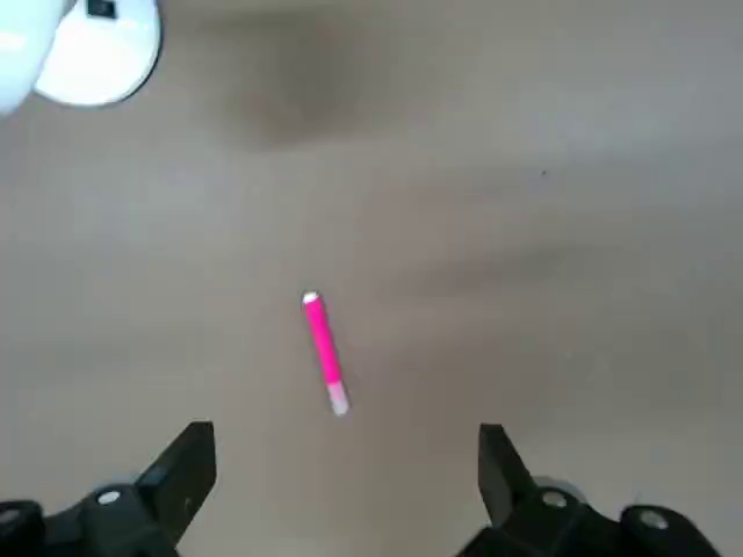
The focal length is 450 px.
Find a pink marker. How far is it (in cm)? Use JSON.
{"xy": [314, 304], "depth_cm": 44.7}
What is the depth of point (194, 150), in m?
0.420
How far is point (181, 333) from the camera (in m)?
0.457
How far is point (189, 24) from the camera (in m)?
0.397
